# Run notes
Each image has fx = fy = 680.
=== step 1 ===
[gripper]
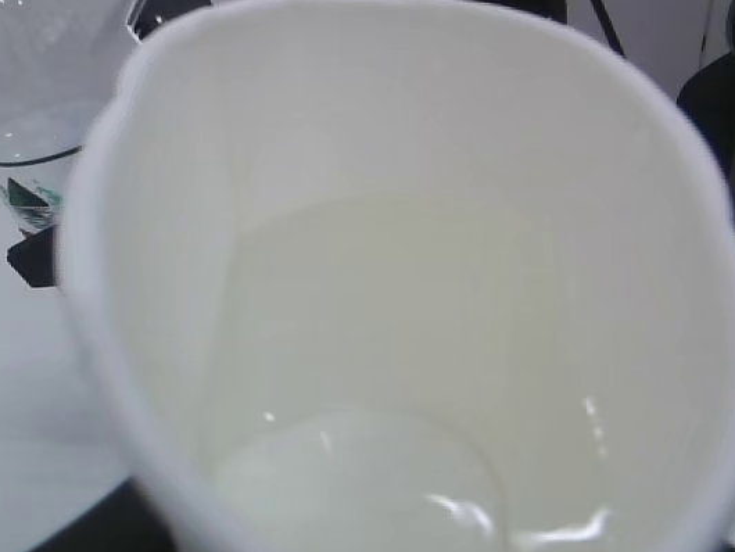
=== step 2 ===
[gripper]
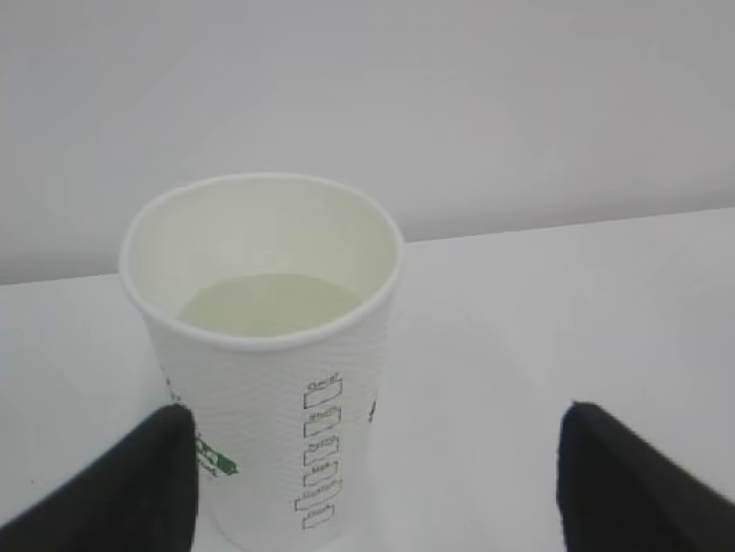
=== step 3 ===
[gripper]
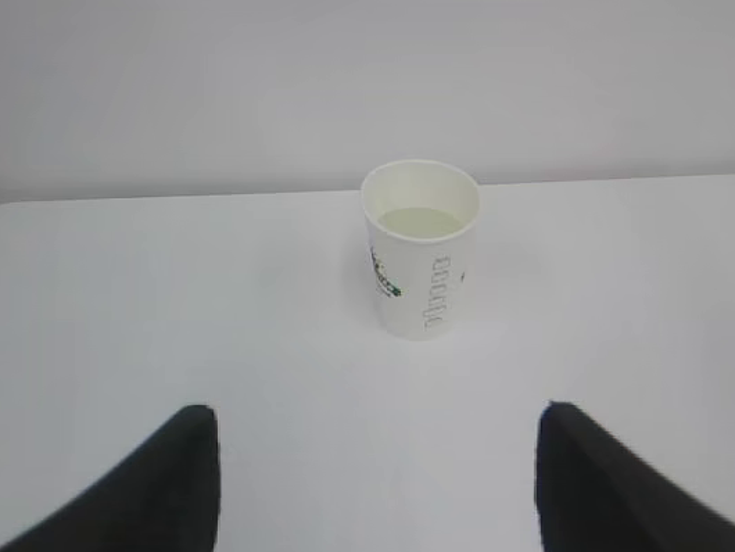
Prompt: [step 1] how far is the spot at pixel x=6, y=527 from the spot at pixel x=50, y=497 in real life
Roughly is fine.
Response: Roughly 1 inch

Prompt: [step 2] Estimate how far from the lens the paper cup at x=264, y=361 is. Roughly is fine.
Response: Roughly 7 inches

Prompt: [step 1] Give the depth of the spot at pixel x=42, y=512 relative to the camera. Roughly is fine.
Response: Roughly 14 inches

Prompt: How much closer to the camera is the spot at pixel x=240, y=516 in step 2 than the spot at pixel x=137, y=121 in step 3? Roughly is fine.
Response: 15 inches

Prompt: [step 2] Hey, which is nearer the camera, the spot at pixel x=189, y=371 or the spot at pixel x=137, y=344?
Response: The spot at pixel x=189, y=371

